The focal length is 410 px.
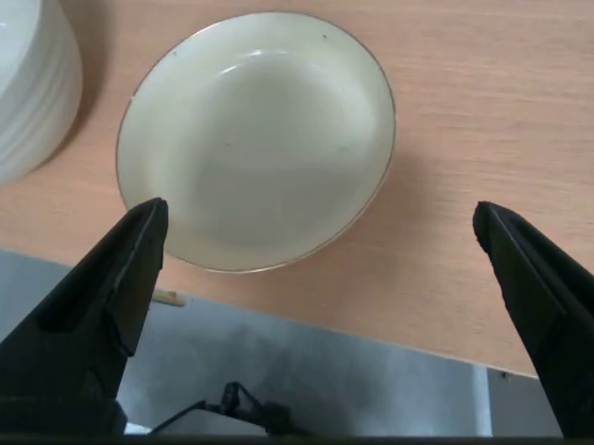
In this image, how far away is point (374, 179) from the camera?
0.641 feet

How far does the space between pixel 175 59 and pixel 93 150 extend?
0.085 metres

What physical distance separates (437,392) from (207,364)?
0.529m

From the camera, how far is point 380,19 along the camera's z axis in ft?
0.757

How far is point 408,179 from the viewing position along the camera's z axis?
20.5cm

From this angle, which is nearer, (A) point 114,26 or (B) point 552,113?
(B) point 552,113

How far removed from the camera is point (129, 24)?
0.890ft

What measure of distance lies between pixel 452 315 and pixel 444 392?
780 millimetres

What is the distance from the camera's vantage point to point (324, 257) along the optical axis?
8.15 inches

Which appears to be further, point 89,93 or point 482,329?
point 89,93

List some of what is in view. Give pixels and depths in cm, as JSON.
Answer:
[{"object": "shallow bowl", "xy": [259, 136], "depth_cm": 22.6}]

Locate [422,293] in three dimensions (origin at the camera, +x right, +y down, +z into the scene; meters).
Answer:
(0.060, 0.034, 0.193)

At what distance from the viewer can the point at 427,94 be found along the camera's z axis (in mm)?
213

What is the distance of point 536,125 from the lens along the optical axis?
0.198 m

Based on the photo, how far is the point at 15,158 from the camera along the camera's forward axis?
0.215 metres

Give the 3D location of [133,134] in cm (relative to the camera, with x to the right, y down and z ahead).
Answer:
(-8.7, -4.7, 21.4)

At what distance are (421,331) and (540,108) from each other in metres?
0.125
